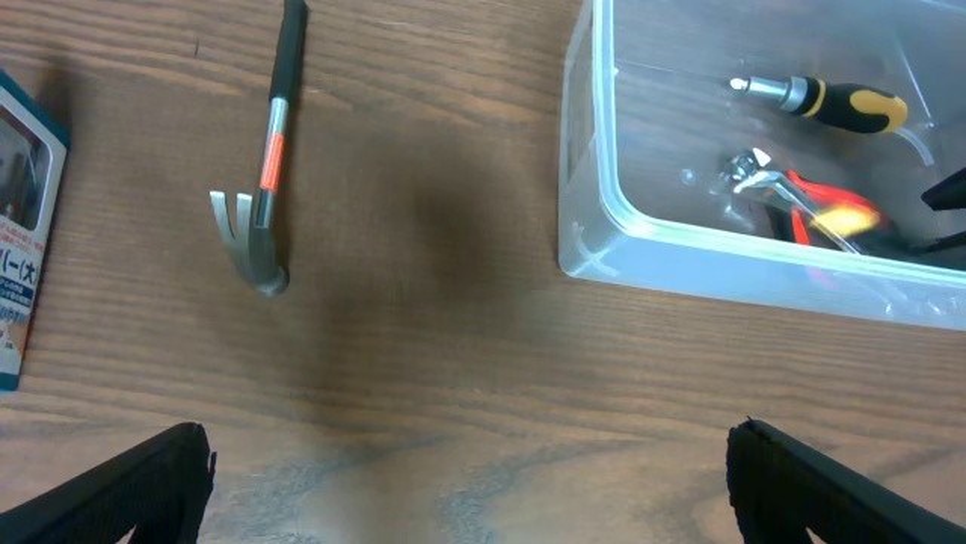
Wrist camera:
(1) Project the fingertip-to-box seen at x=23, y=227 vector onto the approach axis: how long is it? Tell me briefly.
Solution: About 0.138 metres along the axis.
(2) Is the hammer seen at x=275, y=151 less than 0.1 metres away from the gripper tips or not? Answer yes or no.
Solution: no
(3) The box seen at x=23, y=227: left or right of the hand? Tell me briefly.
Solution: From what I can see, left.
